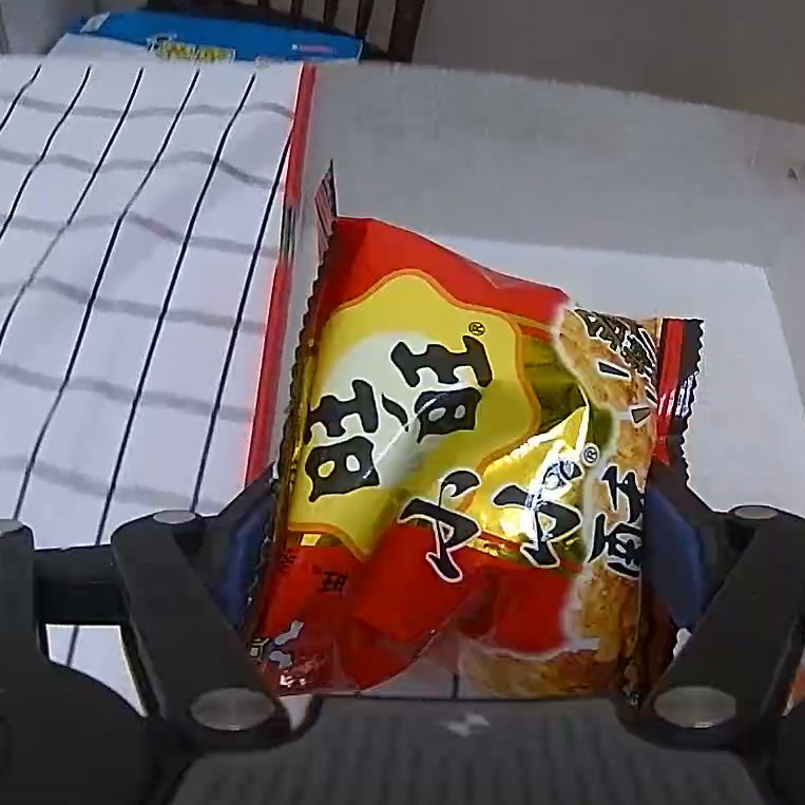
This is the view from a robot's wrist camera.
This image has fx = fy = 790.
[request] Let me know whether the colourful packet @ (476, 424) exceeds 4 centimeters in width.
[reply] Yes
